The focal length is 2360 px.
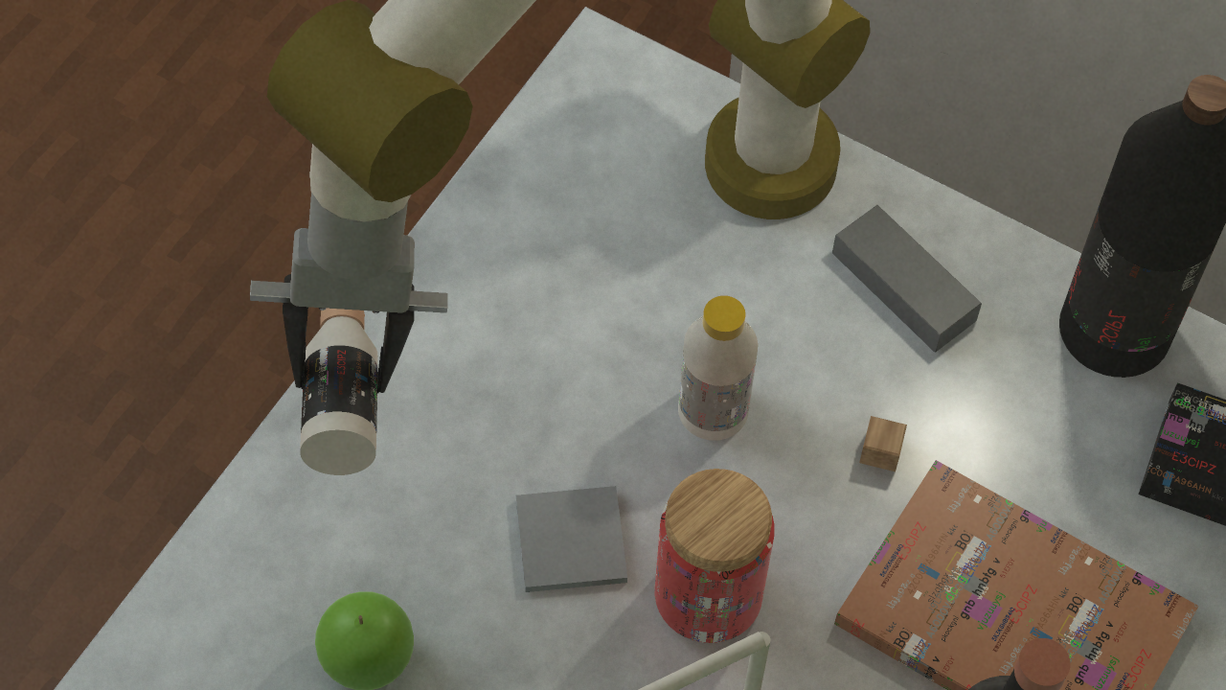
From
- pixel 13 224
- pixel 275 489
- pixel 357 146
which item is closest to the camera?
pixel 357 146

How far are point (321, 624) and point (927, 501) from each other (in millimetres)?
454

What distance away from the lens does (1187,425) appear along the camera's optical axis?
1.774 m

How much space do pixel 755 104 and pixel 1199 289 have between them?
2.527 ft

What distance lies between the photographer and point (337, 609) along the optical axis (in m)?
1.653

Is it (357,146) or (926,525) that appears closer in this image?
(357,146)

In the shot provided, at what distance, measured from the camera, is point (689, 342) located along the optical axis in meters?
1.711

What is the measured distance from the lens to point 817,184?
6.134ft

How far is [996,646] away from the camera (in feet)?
5.549

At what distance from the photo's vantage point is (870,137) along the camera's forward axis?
249.6 cm

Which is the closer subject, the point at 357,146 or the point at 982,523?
the point at 357,146

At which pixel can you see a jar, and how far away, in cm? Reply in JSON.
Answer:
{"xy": [714, 555], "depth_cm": 159.4}

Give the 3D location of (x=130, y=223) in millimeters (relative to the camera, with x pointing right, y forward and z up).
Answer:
(-536, 2624, 135)

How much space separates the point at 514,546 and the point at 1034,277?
47.1cm

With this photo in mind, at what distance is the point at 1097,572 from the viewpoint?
1.722 meters

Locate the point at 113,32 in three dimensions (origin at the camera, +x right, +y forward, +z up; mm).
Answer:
(-583, 2756, 365)

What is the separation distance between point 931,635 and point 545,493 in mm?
302

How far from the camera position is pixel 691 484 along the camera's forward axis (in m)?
1.621

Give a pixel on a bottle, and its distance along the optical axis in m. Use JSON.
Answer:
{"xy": [1150, 236], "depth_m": 1.658}
